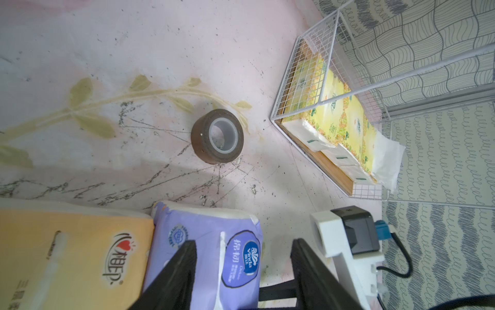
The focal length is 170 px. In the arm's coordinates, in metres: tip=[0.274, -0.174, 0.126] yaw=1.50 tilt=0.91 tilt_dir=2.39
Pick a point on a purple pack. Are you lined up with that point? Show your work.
Purple pack: pixel (225, 233)
Where the gripper would land if it went straight down: (200, 230)
Gap right in the picture ≈ 0.021 m
Gap up in the picture ≈ -0.004 m
Picture right, in the arm's axes = (cos(yaw), sin(yaw)) = (cos(1.50), sin(1.50)) = (0.071, 0.997)
Picture up, in the arm's axes = (-sin(yaw), cos(yaw)) = (-0.997, 0.071)
Move = gap right * picture right + gap up * picture up = 0.021 * (0.071, 0.997) + (-0.004) * (-0.997, 0.071) = (0.005, 0.021) m
Goal = tip + move = (0.274, -0.174) + (0.005, 0.021) = (0.279, -0.153) m
Length of the move = sqrt(0.005^2 + 0.021^2) = 0.022 m
Lined up (within 0.02 m)? 0.022 >= 0.02, so no
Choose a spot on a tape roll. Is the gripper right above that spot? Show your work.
Tape roll: pixel (217, 133)
Where the gripper would land if it went straight down: (200, 230)
Gap right in the picture ≈ 0.032 m
Gap up in the picture ≈ 0.086 m
Picture right, in the arm's axes = (cos(yaw), sin(yaw)) = (cos(1.50), sin(1.50)) = (0.071, 0.997)
Picture up, in the arm's axes = (-sin(yaw), cos(yaw)) = (-0.997, 0.071)
Move = gap right * picture right + gap up * picture up = 0.032 * (0.071, 0.997) + 0.086 * (-0.997, 0.071) = (-0.083, 0.038) m
Goal = tip + move = (0.274, -0.174) + (-0.083, 0.038) = (0.191, -0.136) m
Length of the move = sqrt((-0.083)^2 + 0.038^2) = 0.091 m
Lined up (within 0.02 m)? 0.091 >= 0.02, so no
